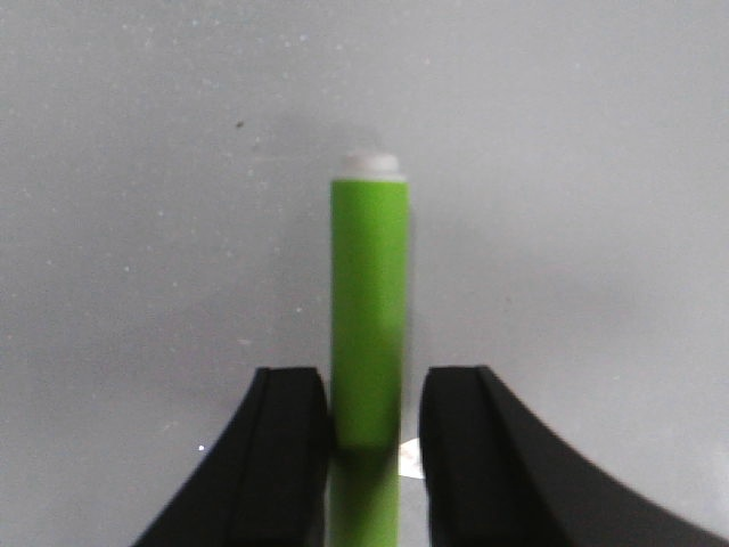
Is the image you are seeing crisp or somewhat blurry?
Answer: It is somewhat blurry, with soft edges.
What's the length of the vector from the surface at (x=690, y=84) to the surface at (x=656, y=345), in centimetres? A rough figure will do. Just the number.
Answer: 6
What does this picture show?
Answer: A bright green stick-like object with a whitish end lies between your two dark gripper fingers, above a speckled grey surface.
